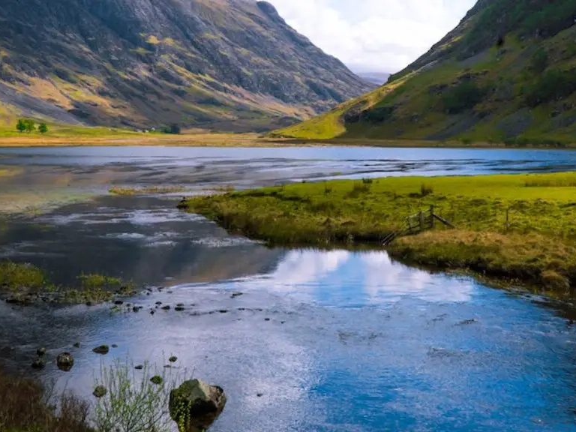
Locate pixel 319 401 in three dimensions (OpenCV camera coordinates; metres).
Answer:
(1.28, 7.41, 23.69)

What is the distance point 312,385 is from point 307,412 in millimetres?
2460

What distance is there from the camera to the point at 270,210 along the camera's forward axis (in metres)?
70.6

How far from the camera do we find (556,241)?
45.4m

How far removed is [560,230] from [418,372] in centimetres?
2955

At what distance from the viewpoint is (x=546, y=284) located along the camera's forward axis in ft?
131

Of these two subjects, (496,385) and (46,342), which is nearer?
(496,385)

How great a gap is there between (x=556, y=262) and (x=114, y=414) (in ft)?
112

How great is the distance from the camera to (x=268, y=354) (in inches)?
1124

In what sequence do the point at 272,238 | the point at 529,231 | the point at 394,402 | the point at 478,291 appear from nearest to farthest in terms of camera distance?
the point at 394,402, the point at 478,291, the point at 529,231, the point at 272,238

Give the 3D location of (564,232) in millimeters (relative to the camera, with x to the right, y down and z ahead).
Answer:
(22910, 1402, 48471)

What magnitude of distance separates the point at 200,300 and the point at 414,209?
1300 inches

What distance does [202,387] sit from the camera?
73.4 feet

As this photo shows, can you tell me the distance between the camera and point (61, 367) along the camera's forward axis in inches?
1037

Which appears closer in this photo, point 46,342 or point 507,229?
point 46,342

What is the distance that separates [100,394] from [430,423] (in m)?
12.8

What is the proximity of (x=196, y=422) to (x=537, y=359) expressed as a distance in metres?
15.8

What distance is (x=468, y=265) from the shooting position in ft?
150

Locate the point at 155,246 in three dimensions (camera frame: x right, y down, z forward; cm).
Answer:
(-1231, 283, 5587)

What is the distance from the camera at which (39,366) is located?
2632cm

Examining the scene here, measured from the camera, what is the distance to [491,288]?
40.1 m

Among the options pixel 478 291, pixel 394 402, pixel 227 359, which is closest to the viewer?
pixel 394 402

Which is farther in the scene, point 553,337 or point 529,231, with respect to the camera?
point 529,231
